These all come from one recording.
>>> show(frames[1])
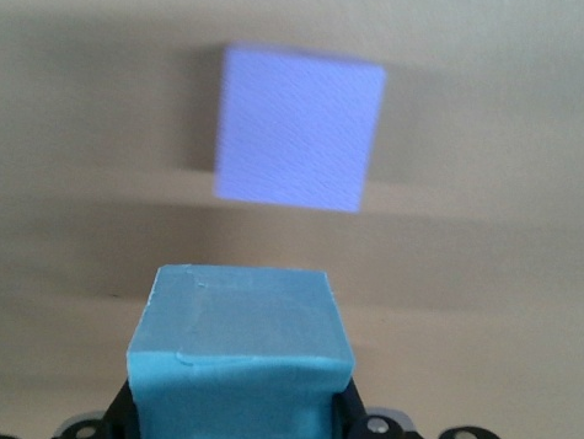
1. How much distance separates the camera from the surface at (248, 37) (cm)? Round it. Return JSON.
{"answer_cm": 23}
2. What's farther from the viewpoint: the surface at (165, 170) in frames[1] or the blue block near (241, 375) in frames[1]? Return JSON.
{"answer": "surface at (165, 170) in frames[1]"}
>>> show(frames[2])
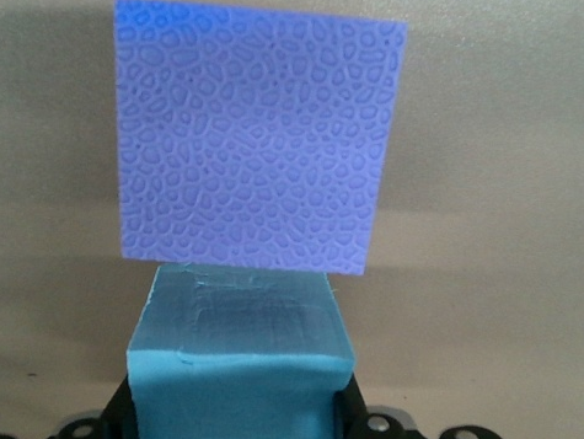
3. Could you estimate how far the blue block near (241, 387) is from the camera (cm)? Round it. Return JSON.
{"answer_cm": 13}
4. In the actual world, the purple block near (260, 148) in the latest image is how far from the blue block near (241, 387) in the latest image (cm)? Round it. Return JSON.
{"answer_cm": 7}
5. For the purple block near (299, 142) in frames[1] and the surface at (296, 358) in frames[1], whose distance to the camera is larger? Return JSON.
{"answer": "purple block near (299, 142) in frames[1]"}
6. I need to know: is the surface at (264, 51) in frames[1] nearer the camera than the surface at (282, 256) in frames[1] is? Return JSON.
{"answer": true}
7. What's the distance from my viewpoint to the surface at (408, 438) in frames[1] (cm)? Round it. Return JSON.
{"answer_cm": 11}
